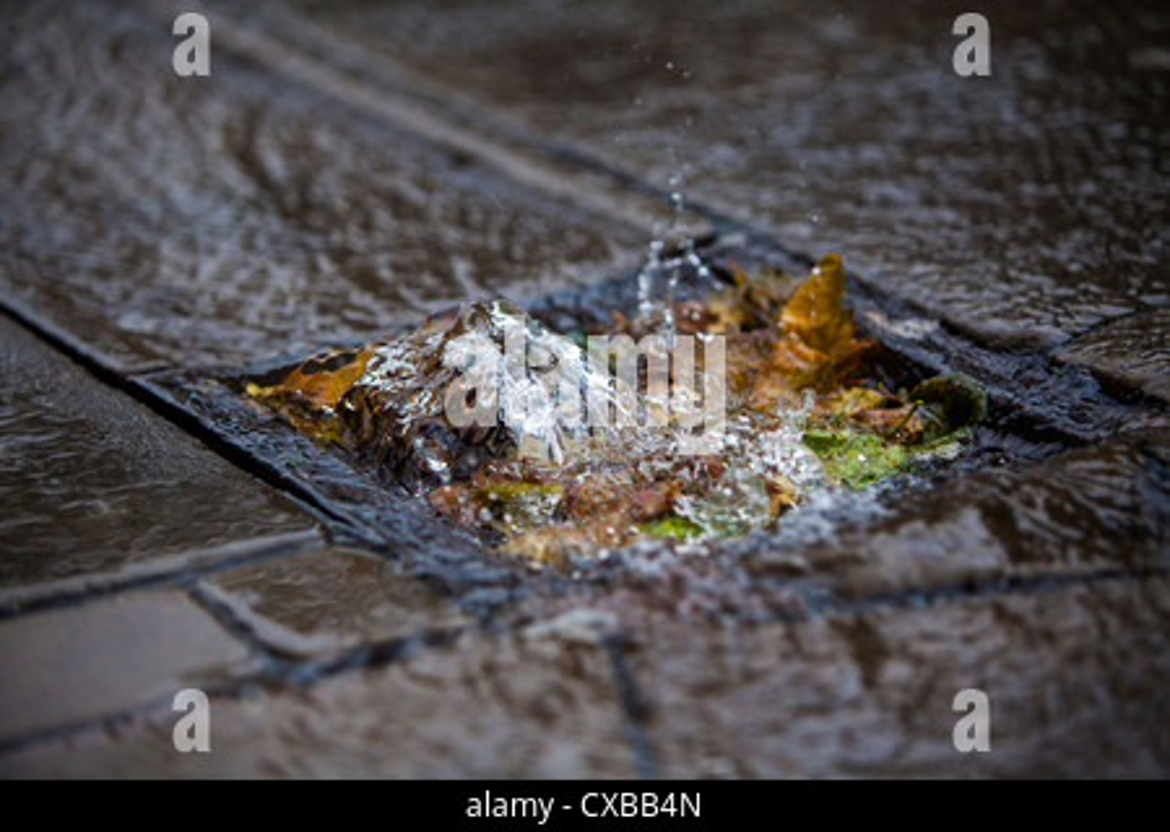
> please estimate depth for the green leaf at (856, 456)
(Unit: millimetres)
974 millimetres
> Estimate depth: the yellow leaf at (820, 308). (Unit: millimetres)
1070 millimetres
